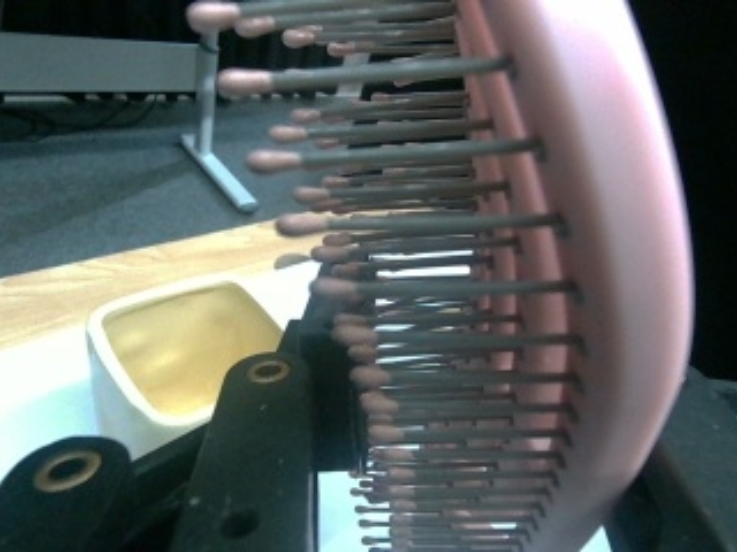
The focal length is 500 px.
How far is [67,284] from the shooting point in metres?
0.417

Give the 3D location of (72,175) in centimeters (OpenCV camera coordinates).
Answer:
(-89.9, -30.5, 154.1)

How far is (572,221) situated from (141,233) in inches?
59.70

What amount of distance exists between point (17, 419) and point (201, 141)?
1.598 meters

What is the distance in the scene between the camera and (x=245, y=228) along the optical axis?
54.1cm

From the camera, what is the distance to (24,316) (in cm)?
38.0

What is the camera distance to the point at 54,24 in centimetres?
148.4

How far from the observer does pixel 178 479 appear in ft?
0.222

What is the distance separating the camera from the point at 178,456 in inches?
2.71

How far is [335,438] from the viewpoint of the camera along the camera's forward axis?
0.282 feet

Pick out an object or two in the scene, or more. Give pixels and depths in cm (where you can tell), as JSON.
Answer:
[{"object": "bristles", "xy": [408, 286]}, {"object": "brush", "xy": [613, 251], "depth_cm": 4.8}, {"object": "cup", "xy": [178, 355], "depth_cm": 29.0}]

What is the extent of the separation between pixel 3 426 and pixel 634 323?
350mm

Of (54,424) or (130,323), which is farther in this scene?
(54,424)

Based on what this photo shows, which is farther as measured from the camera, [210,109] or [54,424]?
[210,109]

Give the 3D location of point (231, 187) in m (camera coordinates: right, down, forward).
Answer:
(-0.447, -0.291, 1.651)

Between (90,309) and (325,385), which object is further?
(90,309)

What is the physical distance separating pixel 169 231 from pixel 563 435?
1516mm

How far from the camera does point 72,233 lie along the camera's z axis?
1.341 m
